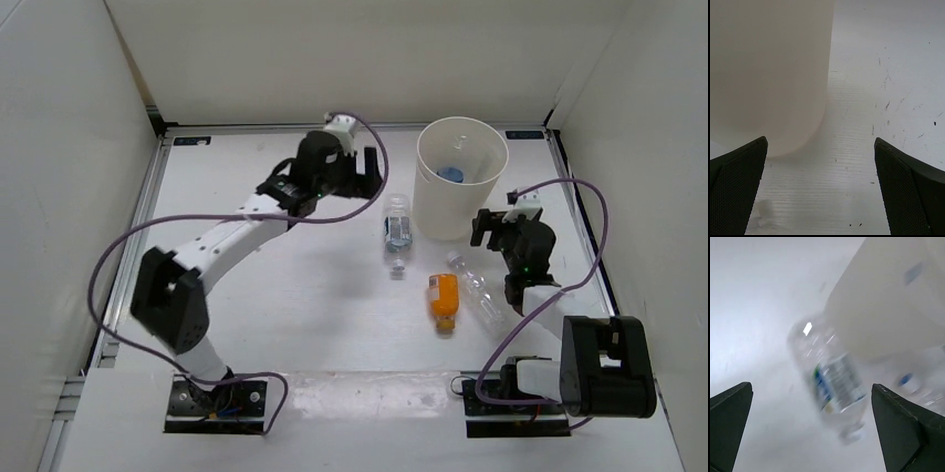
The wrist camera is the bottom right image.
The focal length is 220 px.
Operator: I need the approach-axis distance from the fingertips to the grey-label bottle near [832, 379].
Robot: 0.095 m
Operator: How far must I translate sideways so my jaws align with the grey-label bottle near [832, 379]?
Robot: right 0.025 m
